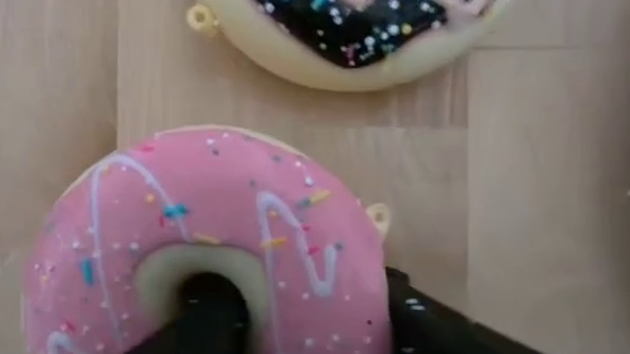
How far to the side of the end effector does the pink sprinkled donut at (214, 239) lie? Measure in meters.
0.020 meters to the left.
